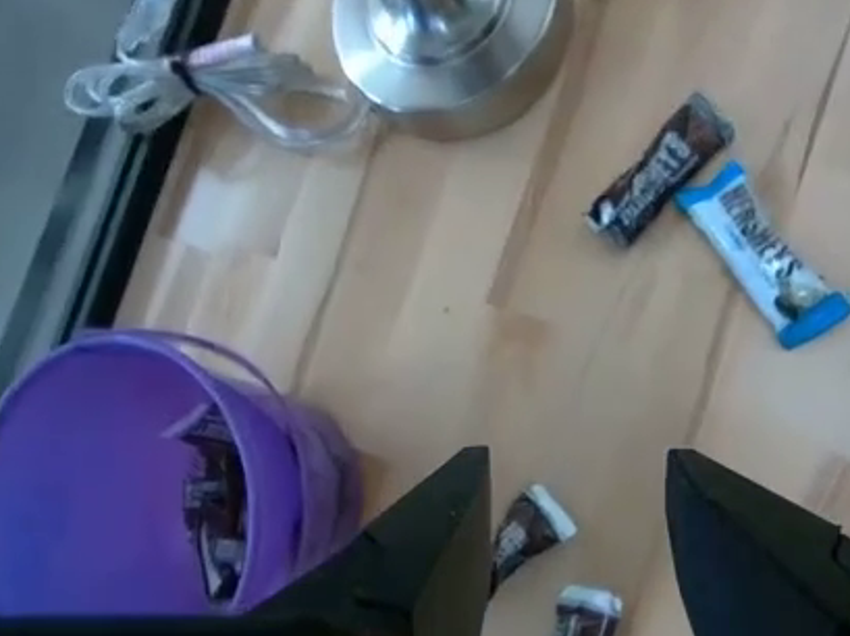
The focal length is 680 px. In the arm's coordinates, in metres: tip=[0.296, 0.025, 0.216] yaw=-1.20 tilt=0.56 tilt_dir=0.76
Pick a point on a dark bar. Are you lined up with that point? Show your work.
Dark bar: pixel (659, 167)
Spot straight below the gripper: (652, 474)
Error right in the picture ~ 0.010 m
Error up in the picture ~ 0.146 m
Picture right, in the arm's axes = (cos(yaw), sin(yaw)) = (cos(-1.20), sin(-1.20)) = (0.362, -0.932)
Picture up, in the arm's axes = (-sin(yaw), cos(yaw)) = (0.932, 0.362)
Move = error right * picture right + error up * picture up = 0.010 * (0.362, -0.932) + 0.146 * (0.932, 0.362) = (0.140, 0.044) m
Target = tip + move = (0.296, 0.025) + (0.140, 0.044) = (0.436, 0.069) m
Length of the move = sqrt(0.140**2 + 0.044**2) = 0.147 m
Lined up (within 0.02 m)? 0.147 >= 0.02, so no
